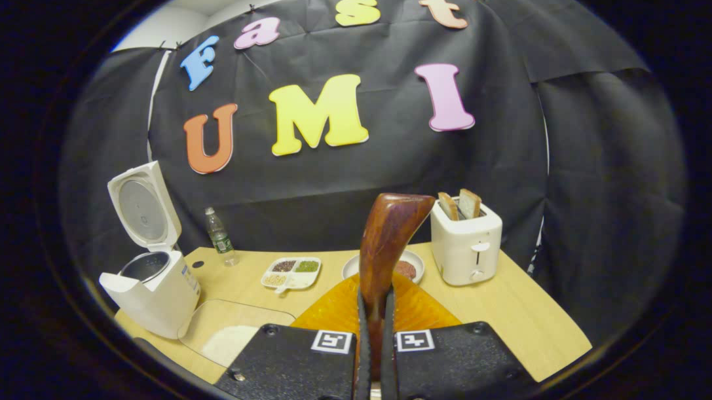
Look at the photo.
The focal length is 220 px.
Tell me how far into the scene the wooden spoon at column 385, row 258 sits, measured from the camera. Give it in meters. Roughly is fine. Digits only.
0.10

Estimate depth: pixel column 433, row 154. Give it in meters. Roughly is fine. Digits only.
0.70

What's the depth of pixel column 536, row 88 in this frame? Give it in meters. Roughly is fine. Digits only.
0.50

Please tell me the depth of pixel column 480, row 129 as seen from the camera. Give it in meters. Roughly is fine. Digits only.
0.65

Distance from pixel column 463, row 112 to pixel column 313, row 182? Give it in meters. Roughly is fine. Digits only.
0.64

